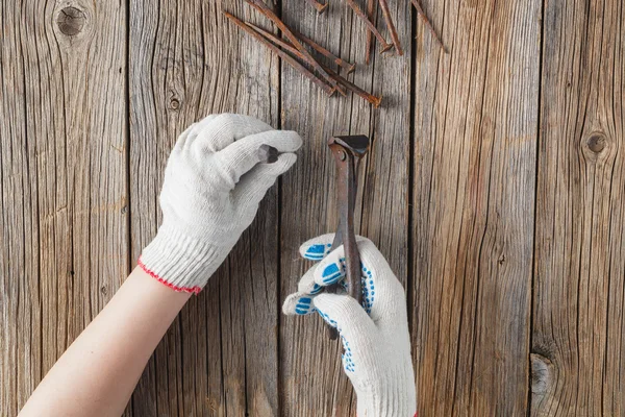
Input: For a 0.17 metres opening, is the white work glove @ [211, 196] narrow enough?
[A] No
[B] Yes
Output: B
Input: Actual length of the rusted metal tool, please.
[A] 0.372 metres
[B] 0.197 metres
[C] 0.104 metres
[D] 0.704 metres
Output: B
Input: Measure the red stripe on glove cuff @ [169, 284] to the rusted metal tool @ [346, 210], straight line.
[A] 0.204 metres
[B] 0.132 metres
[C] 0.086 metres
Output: A
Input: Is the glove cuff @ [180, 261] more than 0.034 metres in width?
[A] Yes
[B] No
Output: A
